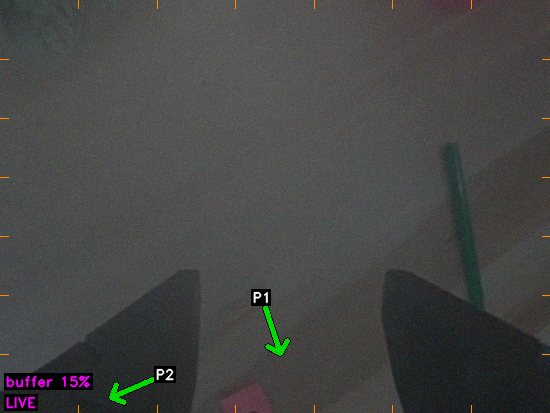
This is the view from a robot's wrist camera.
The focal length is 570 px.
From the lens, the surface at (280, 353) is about 0.28 m away.
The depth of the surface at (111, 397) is 0.06 m.
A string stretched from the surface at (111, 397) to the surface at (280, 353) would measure 0.22 m.
